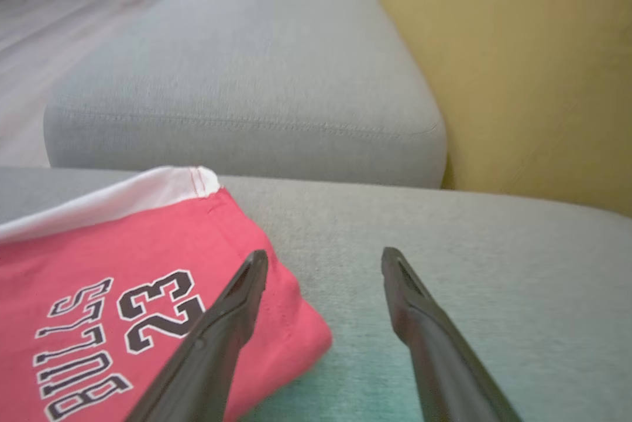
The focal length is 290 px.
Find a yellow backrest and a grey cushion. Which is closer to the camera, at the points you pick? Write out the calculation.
Yellow backrest: at (560, 75), depth ≈ 28.8 cm
Grey cushion: at (271, 88), depth ≈ 33.9 cm
Compare the depths: 28.8 < 33.9
Closer: yellow backrest
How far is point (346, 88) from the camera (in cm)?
34.7
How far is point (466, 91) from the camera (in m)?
0.42
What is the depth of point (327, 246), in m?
0.17
